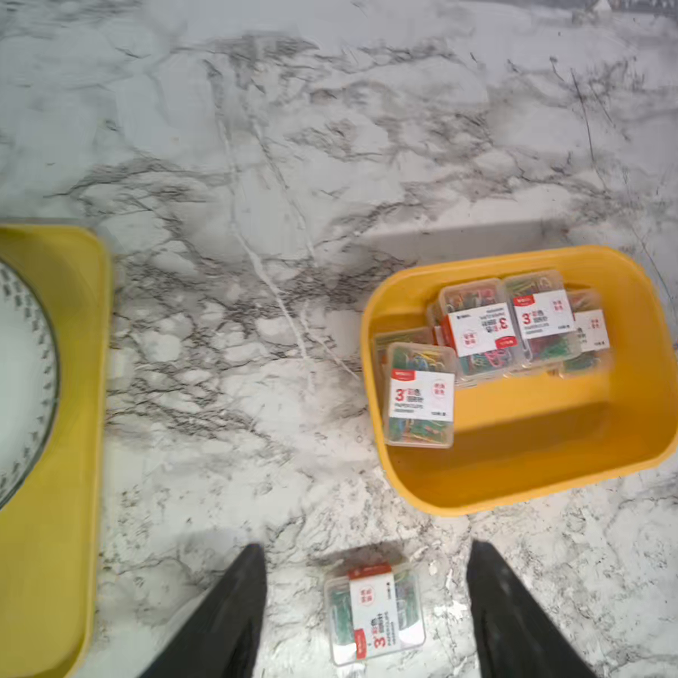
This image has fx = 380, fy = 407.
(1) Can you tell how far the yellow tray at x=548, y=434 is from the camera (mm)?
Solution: 330
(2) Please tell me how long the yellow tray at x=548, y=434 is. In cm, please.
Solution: 23
